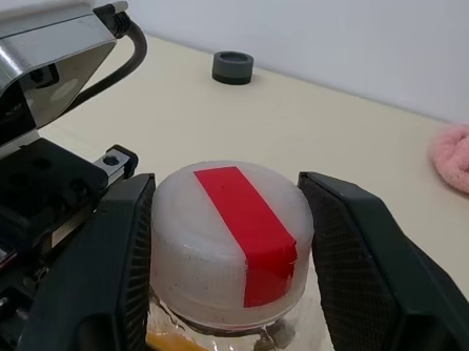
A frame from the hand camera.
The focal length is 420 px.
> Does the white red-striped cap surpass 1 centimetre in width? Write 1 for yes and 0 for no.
1
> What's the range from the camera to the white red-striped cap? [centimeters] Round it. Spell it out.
eight centimetres
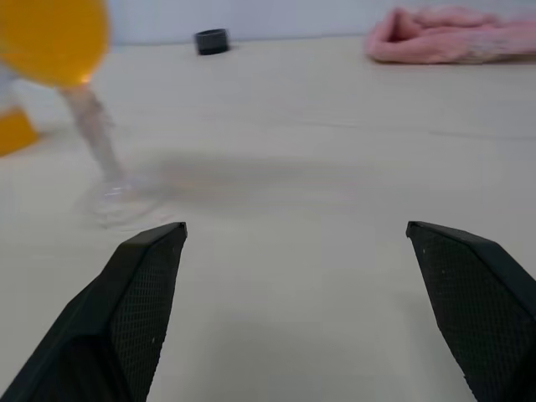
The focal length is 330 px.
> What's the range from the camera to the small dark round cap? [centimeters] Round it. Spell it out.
sixty centimetres
